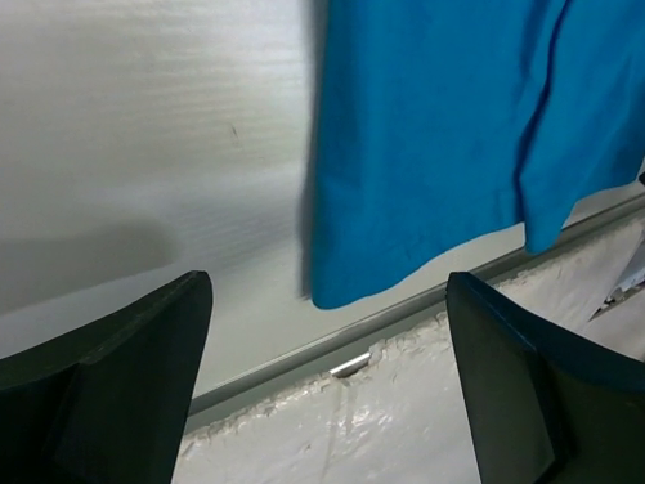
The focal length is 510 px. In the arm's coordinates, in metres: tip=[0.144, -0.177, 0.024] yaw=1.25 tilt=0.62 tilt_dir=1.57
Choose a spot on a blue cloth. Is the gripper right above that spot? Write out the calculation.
Blue cloth: pixel (507, 45)
Where the gripper would land: (278, 225)
Offset right in the image ≈ 0.094 m
Offset up in the image ≈ 0.042 m
Image right, in the arm's axes = (cos(yaw), sin(yaw)) = (cos(1.25), sin(1.25)) = (0.315, 0.949)
Image up, in the arm's axes = (-sin(yaw), cos(yaw)) = (-0.949, 0.315)
Move = offset right · image right + offset up · image up = 0.094 · (0.315, 0.949) + 0.042 · (-0.949, 0.315) = (-0.010, 0.102) m
Goal = tip + move = (0.144, -0.177) + (-0.010, 0.102) = (0.134, -0.075) m
Length of the move = √((-0.010)² + 0.102²) = 0.102 m
Lined up (within 0.02 m)? 0.102 ≥ 0.02, so no
